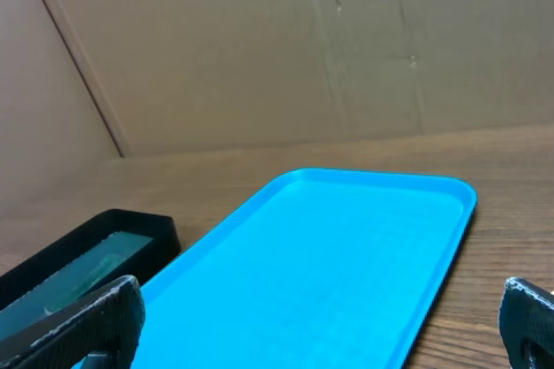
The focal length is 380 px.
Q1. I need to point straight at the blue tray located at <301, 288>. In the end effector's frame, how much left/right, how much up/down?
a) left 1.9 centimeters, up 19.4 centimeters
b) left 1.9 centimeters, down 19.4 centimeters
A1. b

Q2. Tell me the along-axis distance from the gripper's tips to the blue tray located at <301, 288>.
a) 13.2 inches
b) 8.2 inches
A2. b

